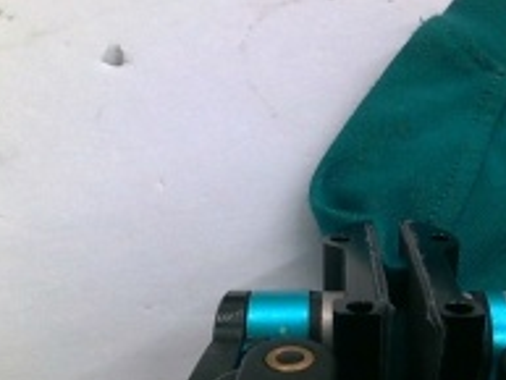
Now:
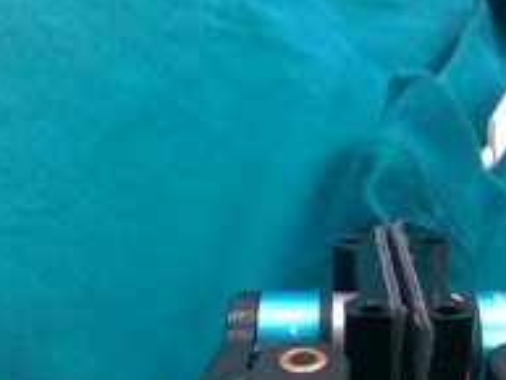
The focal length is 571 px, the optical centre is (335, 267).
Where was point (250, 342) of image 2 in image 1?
on the gripper
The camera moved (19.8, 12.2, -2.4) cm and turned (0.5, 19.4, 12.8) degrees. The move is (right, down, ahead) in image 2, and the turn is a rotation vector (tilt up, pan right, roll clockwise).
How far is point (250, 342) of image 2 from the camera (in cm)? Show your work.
Same point in image 1: it moves with the camera, so can't triangulate
Depth ~ 8.8 cm
